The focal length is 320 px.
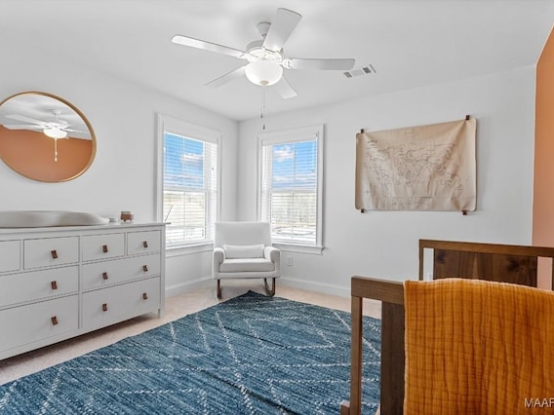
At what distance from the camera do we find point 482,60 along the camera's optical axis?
273 centimetres

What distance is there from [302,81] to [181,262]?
2484mm

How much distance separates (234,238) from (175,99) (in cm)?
181

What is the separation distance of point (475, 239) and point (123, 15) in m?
3.46

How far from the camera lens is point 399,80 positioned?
125 inches

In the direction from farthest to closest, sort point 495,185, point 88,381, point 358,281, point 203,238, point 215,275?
point 203,238, point 215,275, point 495,185, point 88,381, point 358,281

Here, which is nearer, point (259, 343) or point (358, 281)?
point (358, 281)

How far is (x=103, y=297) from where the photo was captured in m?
2.62

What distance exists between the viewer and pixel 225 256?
12.7 ft

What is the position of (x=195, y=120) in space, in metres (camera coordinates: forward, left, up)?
(4.03, 1.02, 1.10)

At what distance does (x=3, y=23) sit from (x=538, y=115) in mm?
4130

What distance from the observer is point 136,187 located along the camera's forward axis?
11.1ft

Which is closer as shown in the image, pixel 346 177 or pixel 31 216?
pixel 31 216

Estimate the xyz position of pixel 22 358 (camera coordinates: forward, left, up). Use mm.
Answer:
(2214, 1764, -1053)

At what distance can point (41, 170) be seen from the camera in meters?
2.63

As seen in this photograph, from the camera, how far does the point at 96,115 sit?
3.01 metres

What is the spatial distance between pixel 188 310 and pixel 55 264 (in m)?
1.35

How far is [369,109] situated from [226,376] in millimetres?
3059

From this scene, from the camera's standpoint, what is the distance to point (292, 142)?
14.1 feet

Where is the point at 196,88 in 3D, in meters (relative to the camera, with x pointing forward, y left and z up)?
(3.42, 0.86, 1.28)

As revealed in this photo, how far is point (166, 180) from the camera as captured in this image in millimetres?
3731

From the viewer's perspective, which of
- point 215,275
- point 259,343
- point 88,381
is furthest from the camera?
point 215,275

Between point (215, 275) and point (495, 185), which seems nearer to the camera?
point (495, 185)
